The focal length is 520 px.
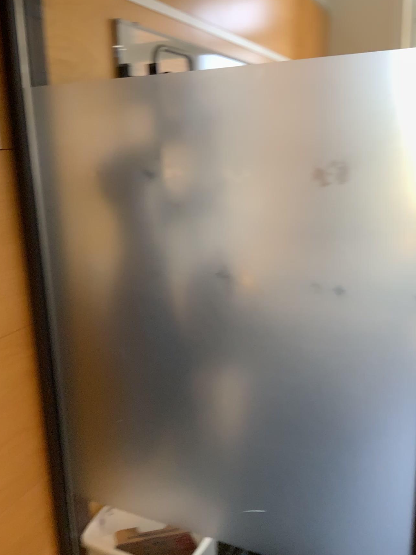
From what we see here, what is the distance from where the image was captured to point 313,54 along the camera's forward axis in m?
3.77

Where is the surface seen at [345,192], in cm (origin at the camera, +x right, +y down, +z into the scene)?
(29, -18, 109)

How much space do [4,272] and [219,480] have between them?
32.3 inches

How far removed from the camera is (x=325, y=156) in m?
1.09

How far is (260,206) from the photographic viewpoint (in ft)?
3.86

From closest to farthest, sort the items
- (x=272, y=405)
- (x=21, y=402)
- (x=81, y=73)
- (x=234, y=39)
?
(x=272, y=405) → (x=21, y=402) → (x=81, y=73) → (x=234, y=39)

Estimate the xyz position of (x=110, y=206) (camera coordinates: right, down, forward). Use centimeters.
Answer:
(-27, -19, 142)

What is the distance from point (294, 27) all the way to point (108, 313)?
248cm

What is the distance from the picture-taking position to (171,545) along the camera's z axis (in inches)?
71.2

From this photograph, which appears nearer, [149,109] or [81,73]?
[149,109]

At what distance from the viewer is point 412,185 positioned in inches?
40.2

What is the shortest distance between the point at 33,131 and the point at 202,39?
123 cm

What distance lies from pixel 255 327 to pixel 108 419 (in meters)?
0.60

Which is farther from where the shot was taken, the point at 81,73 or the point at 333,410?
the point at 81,73

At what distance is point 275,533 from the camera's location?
4.45ft

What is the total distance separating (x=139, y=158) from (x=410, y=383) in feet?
2.69

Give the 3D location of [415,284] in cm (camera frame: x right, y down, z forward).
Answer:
(42, 1, 106)

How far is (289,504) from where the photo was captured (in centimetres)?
134

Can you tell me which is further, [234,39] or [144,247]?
[234,39]

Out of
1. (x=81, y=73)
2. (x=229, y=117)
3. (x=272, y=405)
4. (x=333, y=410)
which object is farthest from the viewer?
(x=81, y=73)

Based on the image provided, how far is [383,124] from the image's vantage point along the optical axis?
103 centimetres

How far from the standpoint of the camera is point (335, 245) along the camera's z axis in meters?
1.12

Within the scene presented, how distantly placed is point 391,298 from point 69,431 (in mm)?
1097
